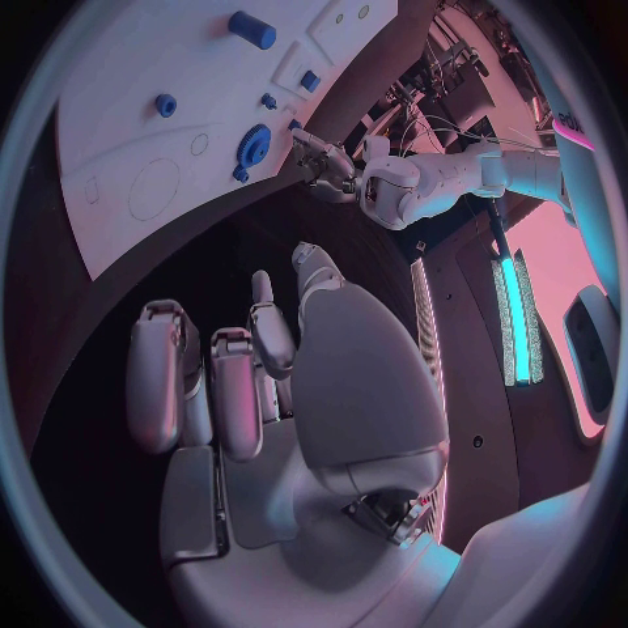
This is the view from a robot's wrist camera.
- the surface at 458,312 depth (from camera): 4.9 ft
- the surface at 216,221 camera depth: 1.0 ft
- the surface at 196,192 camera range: 0.6 ft
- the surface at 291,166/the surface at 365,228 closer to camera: the surface at 291,166
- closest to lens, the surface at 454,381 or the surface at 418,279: the surface at 454,381
